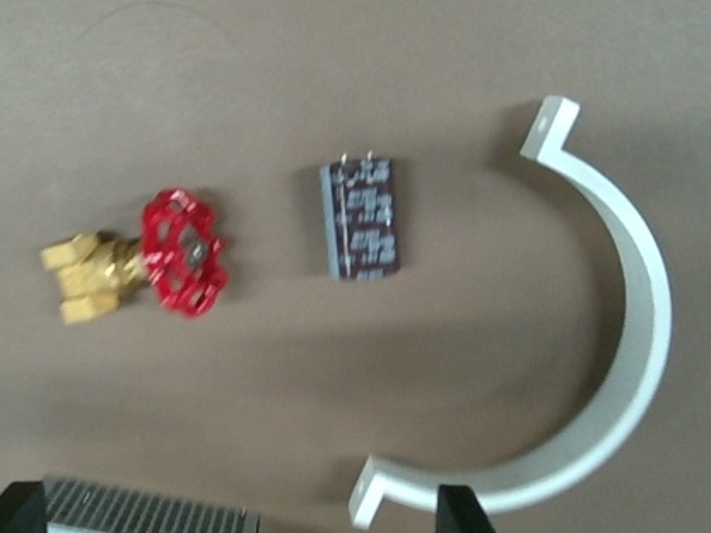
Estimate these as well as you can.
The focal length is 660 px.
Which object has less sideways clearance from the picture's right border, the red valve located at [180, 246] or the dark electrolytic capacitor? Answer in JSON.
Answer:
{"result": "the dark electrolytic capacitor"}
Which one, the red valve located at [180, 246] or the dark electrolytic capacitor, is not the rightmost of the two? Answer in JSON.
Answer:
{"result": "the red valve"}
